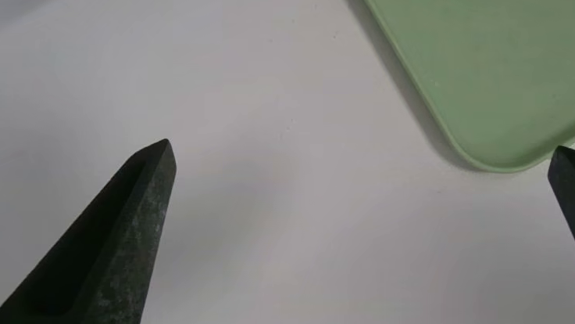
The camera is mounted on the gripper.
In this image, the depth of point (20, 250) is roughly 0.30 metres.
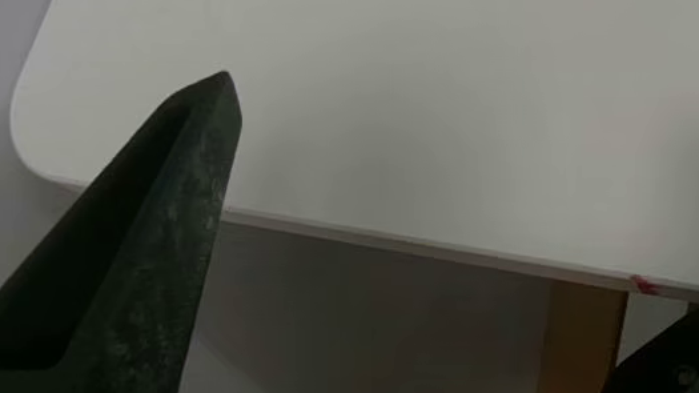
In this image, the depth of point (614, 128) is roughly 0.19 metres.
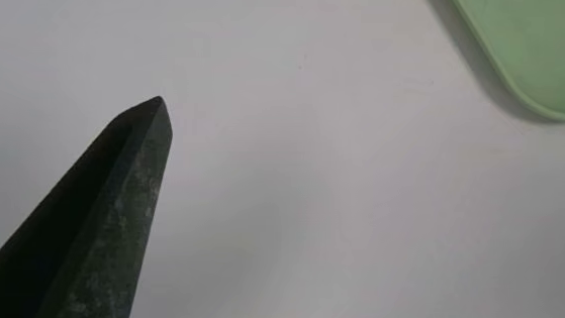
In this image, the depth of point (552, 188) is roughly 0.27 metres.
